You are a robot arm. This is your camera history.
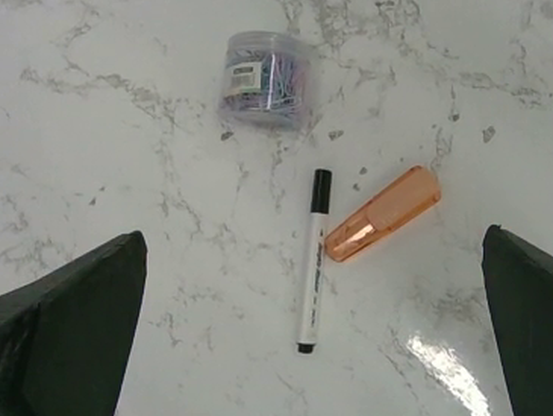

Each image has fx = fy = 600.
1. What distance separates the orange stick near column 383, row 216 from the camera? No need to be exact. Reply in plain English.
The distance from the camera to the orange stick near column 383, row 216 is 38 centimetres.
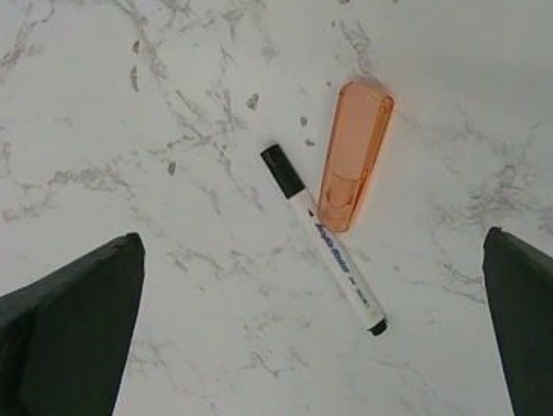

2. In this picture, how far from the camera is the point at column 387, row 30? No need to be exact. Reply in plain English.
The camera depth at the point at column 387, row 30 is 28 centimetres.
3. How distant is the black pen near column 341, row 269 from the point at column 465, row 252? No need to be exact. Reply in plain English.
The distance of the point at column 465, row 252 from the black pen near column 341, row 269 is about 7 centimetres.
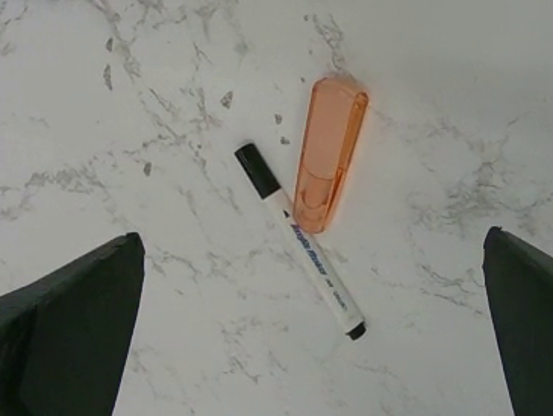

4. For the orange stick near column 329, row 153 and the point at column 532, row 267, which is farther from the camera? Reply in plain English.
When the orange stick near column 329, row 153 and the point at column 532, row 267 are compared by camera distance, the farther is the orange stick near column 329, row 153.
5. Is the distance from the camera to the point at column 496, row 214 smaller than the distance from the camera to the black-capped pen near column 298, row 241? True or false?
True
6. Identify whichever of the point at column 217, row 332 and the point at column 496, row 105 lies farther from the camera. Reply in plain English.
Between the point at column 217, row 332 and the point at column 496, row 105, the greater distance from the camera belongs to the point at column 217, row 332.
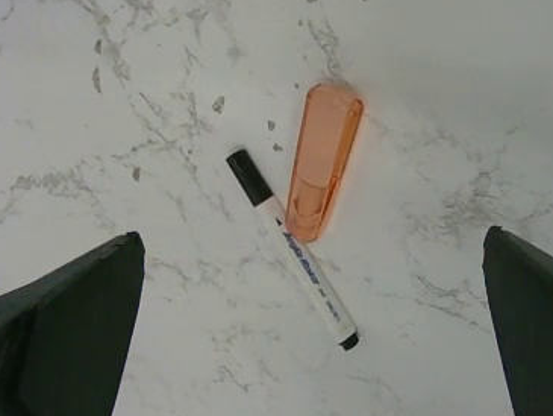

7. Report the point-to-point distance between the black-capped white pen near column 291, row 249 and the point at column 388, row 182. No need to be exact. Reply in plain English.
Measured in 3D, the distance from the black-capped white pen near column 291, row 249 to the point at column 388, row 182 is 7 centimetres.
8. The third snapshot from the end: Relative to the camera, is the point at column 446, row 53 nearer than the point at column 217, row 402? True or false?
True
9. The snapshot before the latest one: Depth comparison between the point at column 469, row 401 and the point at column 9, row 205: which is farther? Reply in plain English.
Of the point at column 469, row 401 and the point at column 9, row 205, the one with the larger depth is the point at column 9, row 205.
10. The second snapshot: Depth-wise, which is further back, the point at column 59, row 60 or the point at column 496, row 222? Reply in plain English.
Of the point at column 59, row 60 and the point at column 496, row 222, the more distant from the viewpoint is the point at column 59, row 60.
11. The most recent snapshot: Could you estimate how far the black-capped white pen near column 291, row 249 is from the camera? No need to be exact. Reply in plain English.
The range from the camera to the black-capped white pen near column 291, row 249 is 32 centimetres.
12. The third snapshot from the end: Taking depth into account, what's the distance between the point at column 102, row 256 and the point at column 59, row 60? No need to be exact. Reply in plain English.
The distance from the point at column 102, row 256 to the point at column 59, row 60 is 33 centimetres.
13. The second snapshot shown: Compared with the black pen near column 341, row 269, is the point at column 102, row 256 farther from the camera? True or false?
False
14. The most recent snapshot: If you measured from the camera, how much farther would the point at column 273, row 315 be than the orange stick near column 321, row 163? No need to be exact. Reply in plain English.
From the camera, the point at column 273, row 315 is more distant than the orange stick near column 321, row 163 by 7 centimetres.
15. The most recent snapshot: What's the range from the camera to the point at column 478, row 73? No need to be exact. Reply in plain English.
Along the camera's viewing axis, the point at column 478, row 73 is 24 centimetres out.
